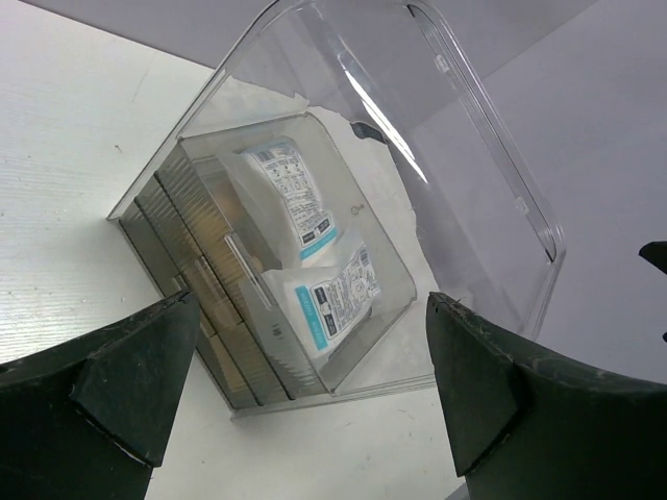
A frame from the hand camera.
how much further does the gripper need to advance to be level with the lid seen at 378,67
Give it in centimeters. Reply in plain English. Looks like 26.2 cm.
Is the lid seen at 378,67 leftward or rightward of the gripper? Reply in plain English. Right, judging by the image.
